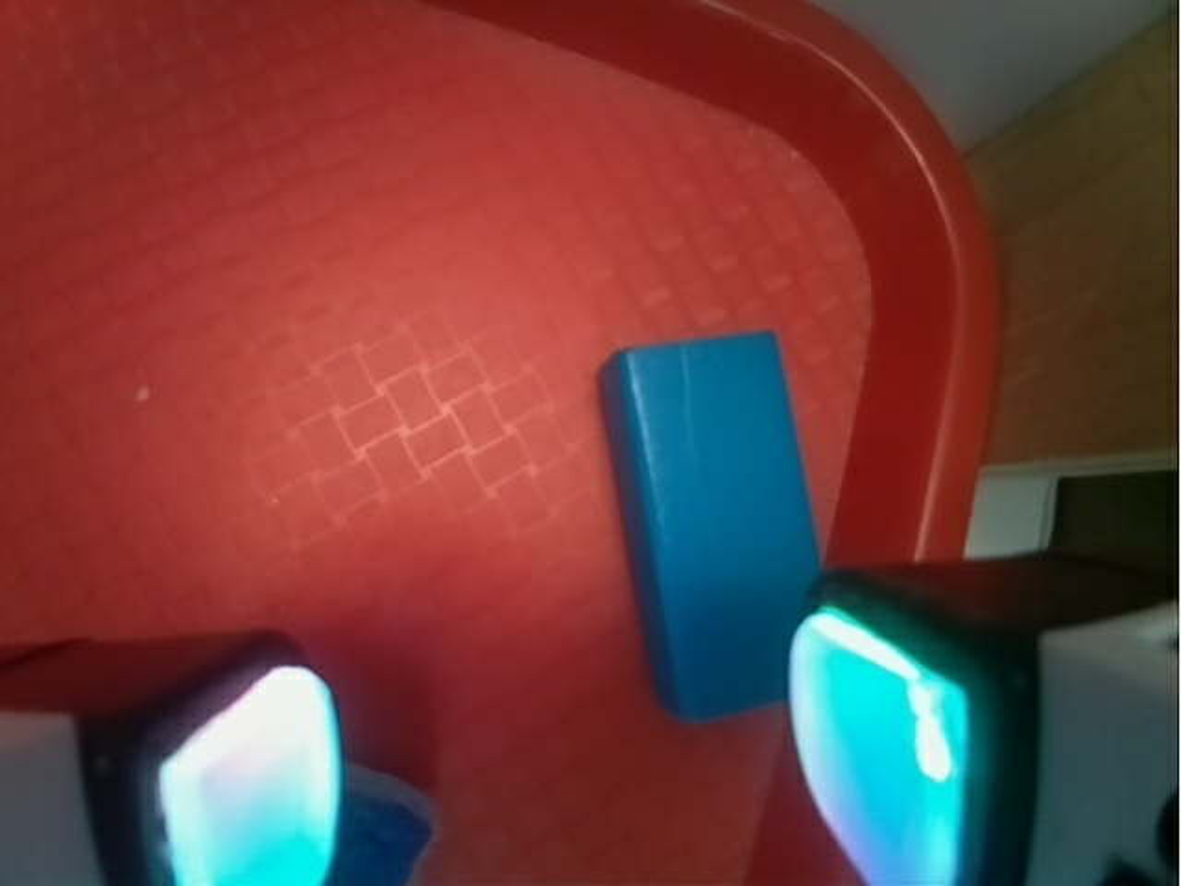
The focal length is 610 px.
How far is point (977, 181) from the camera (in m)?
0.125
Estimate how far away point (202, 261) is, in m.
0.103
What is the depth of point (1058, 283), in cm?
10.1
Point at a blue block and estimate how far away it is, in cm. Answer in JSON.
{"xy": [711, 517], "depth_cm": 9.8}
